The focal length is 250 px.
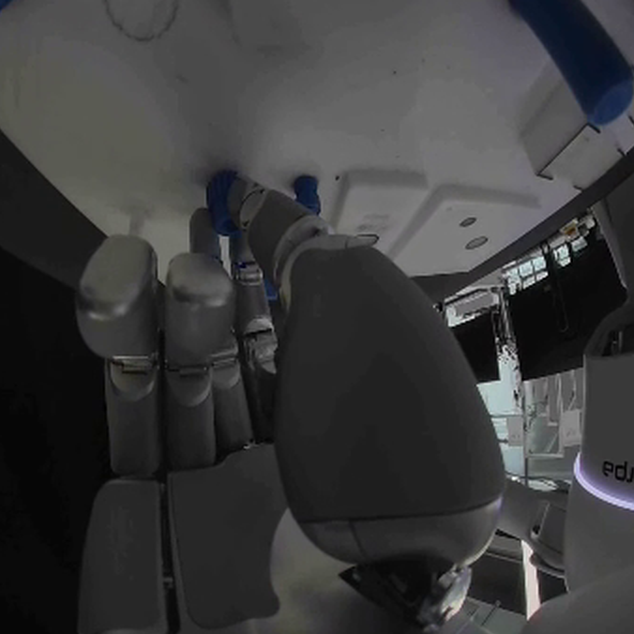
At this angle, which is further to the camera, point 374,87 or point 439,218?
point 439,218

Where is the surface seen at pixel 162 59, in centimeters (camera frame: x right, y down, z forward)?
(-4.9, -6.6, 5.3)

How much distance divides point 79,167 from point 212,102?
0.07 metres

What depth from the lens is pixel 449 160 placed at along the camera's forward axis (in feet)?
0.39

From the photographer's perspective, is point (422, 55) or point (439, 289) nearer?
point (422, 55)

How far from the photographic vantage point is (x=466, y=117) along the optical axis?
9.1cm

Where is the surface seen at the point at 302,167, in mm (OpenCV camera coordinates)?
(-6, -60, 117)

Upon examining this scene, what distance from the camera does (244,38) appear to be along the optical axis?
51mm

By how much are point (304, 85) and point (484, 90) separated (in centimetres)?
7.8

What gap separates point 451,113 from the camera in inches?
3.55

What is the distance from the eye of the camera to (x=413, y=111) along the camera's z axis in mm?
90

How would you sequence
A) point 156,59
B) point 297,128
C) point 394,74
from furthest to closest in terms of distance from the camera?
point 297,128 → point 394,74 → point 156,59

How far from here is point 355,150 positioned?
111 mm

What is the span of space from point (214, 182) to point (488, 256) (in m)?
0.30

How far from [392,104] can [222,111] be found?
6.9 centimetres

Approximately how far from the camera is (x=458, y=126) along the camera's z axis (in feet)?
0.32

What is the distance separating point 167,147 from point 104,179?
0.136 feet

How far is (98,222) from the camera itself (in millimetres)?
114

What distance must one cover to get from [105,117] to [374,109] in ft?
0.36

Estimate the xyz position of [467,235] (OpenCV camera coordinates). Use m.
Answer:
(0.132, -0.054, 0.192)

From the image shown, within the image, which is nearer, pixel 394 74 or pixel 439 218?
pixel 394 74

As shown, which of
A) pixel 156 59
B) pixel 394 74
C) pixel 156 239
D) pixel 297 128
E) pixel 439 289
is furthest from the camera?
pixel 439 289

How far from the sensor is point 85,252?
142 mm
